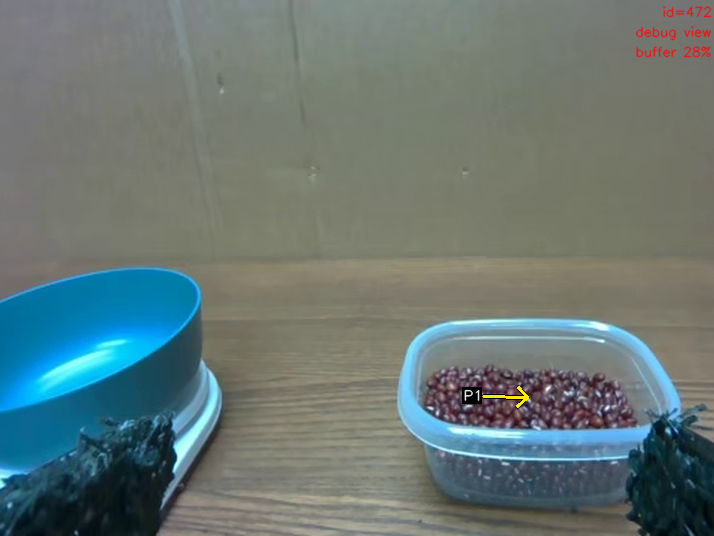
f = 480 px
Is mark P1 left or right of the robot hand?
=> Right
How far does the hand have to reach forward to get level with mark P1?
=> 17.5 cm
